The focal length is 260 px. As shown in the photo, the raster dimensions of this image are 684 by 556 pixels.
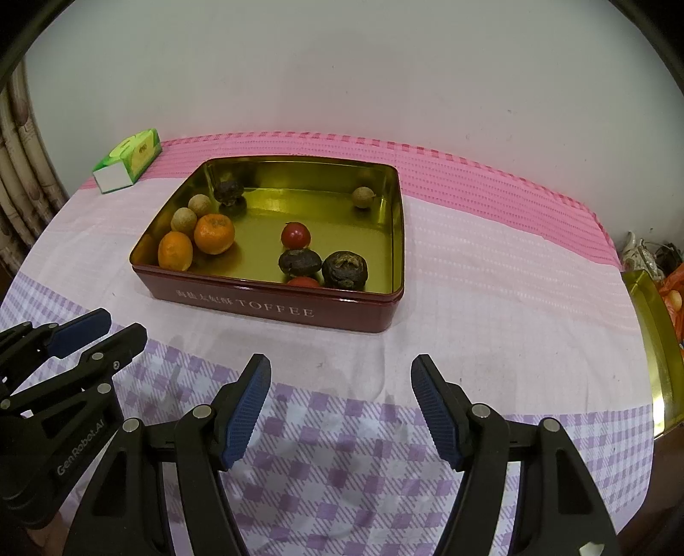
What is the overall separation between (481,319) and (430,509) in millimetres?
168

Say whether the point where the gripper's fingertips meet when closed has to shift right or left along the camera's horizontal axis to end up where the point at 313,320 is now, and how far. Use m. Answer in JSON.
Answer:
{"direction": "left", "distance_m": 0.022}

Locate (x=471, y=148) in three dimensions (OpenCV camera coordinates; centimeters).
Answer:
(22.7, -24.6, 36.8)

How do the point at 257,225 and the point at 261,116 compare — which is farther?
the point at 261,116

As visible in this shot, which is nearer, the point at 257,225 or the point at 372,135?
the point at 257,225

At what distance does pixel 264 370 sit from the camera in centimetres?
11.2

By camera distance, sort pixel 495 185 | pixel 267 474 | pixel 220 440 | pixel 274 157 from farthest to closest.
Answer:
pixel 495 185 → pixel 274 157 → pixel 267 474 → pixel 220 440

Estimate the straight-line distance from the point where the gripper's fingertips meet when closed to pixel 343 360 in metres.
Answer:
0.07

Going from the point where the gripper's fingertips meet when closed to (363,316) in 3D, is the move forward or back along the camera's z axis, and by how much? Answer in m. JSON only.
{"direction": "forward", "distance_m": 0.058}

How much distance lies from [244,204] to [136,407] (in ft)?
0.83

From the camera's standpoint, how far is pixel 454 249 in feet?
0.87

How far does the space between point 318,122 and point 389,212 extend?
0.813 ft

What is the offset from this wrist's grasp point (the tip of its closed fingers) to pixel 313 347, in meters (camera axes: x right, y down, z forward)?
(-0.021, 0.007, 0.069)

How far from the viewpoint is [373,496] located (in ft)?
0.45

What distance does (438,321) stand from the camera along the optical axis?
0.21 metres

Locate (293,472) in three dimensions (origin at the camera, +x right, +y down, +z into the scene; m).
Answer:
(-0.032, 0.123, 0.145)

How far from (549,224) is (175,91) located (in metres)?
0.73

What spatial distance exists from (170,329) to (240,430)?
17.0 cm

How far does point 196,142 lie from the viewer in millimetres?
412

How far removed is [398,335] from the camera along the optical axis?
206 mm

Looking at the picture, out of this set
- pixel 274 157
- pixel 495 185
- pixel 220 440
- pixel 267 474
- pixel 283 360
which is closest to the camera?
pixel 220 440

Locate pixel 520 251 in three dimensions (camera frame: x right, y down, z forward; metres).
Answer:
(0.227, -0.049, 0.273)

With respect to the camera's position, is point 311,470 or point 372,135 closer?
point 311,470

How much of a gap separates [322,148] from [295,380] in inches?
13.90

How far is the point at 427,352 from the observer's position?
0.20 meters

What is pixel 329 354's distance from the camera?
0.642 feet

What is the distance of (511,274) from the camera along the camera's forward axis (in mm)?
249
